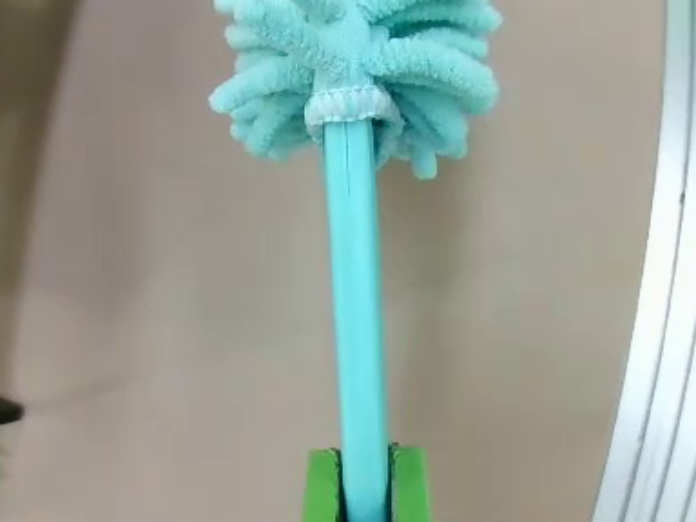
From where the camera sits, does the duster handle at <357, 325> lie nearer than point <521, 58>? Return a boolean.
True
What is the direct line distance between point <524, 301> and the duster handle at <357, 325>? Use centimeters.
28.8 centimeters
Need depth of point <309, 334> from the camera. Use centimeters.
41.3 centimeters
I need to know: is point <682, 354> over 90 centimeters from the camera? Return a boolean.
False
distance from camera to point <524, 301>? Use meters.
0.401 meters
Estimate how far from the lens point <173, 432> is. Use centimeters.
41.6 centimeters
